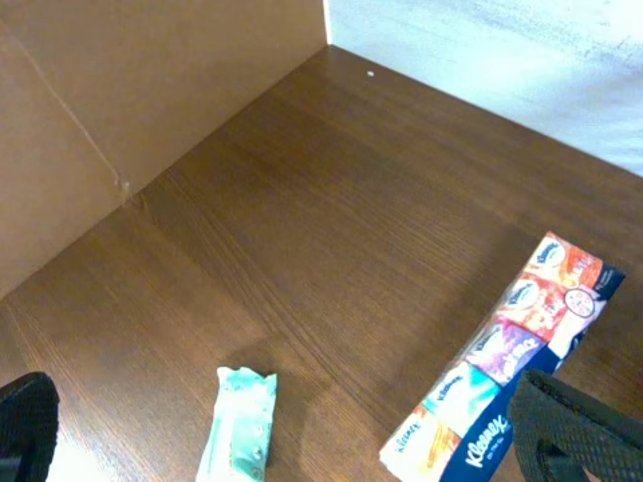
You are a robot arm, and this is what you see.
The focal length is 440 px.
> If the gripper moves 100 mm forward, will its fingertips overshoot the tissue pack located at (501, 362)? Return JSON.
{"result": false}
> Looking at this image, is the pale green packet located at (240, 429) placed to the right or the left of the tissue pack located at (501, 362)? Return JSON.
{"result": "left"}
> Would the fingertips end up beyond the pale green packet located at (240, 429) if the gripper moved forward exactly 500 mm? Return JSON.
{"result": true}
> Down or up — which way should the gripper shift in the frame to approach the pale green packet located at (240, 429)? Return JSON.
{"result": "down"}
